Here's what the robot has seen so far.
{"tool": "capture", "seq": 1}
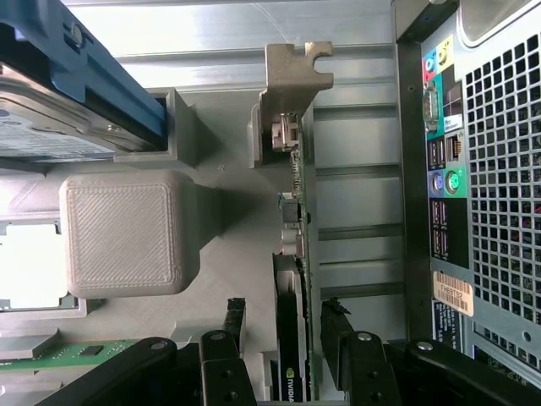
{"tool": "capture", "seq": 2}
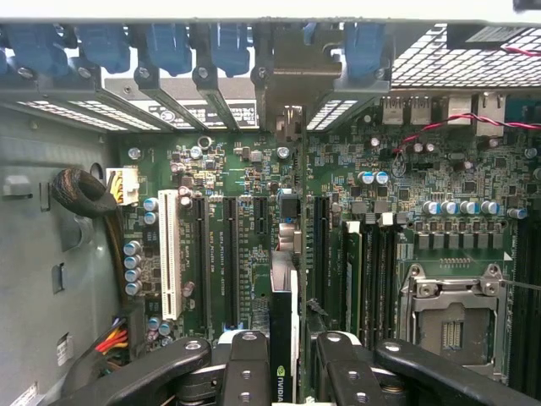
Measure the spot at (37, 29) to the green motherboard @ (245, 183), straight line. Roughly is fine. Around 14cm, point to point.
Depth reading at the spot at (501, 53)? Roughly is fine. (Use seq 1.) Roughly 14cm.
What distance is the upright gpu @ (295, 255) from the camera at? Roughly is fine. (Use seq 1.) Approximately 15cm.
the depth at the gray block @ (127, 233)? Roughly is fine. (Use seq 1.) The depth is 7cm.
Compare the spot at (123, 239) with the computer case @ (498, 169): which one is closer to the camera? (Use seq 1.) The closer one is the spot at (123, 239).
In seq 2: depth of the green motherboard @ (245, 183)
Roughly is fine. Estimated at 23cm.
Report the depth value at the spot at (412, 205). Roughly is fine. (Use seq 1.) Roughly 21cm from the viewpoint.
